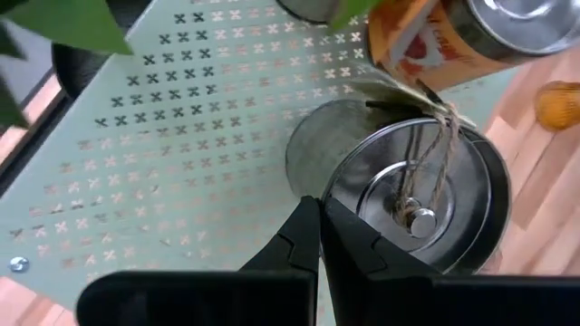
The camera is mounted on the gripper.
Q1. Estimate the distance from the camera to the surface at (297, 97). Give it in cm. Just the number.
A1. 20.3

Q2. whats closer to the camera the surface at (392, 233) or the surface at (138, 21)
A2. surface at (392, 233)

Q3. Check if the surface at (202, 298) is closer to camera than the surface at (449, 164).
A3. Yes.

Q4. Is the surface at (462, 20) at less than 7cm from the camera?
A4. No.

